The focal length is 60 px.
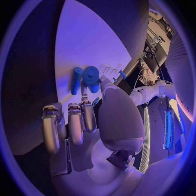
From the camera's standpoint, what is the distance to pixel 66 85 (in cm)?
9.7

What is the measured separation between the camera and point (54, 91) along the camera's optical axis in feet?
0.291

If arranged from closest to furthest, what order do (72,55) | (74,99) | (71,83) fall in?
1. (72,55)
2. (71,83)
3. (74,99)

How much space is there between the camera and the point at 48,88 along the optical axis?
74 mm

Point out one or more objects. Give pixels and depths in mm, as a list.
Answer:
- blue cylinder (92, 78): 108 mm
- slimmer blue peg (77, 79): 87 mm

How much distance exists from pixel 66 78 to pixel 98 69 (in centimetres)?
8.4

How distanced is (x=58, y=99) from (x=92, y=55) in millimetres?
103

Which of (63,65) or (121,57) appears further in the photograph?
(121,57)

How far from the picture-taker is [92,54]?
0.089m

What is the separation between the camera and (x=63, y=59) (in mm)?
60

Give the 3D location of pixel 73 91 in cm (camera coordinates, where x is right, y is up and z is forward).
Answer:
(-4.6, 1.1, 10.4)

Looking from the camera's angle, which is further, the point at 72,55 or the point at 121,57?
the point at 121,57

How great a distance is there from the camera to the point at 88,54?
0.275 ft

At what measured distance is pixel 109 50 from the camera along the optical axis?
10.7 cm

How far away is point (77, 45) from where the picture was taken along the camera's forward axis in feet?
0.197

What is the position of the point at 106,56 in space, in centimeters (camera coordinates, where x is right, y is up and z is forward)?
(2.5, 8.1, 11.8)

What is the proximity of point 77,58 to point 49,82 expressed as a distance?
0.055m

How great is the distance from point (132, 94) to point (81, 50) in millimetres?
394
